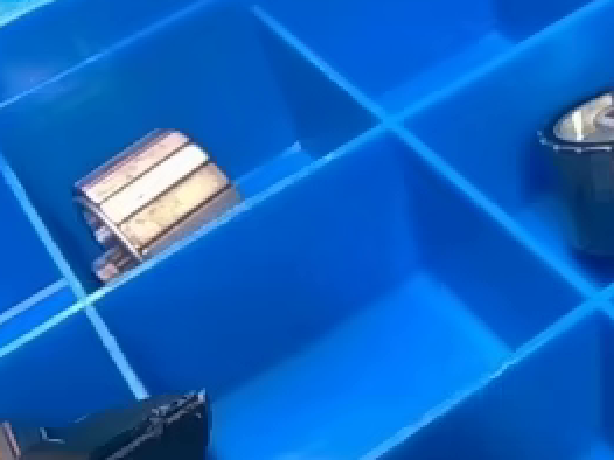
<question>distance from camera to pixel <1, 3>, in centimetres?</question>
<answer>About 17.1 cm.</answer>
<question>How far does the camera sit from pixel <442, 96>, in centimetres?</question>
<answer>Approximately 16.1 cm.</answer>
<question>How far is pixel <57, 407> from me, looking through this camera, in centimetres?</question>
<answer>Approximately 14.7 cm.</answer>
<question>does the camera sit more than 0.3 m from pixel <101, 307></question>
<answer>no</answer>
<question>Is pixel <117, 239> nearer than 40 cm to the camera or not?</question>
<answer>yes</answer>
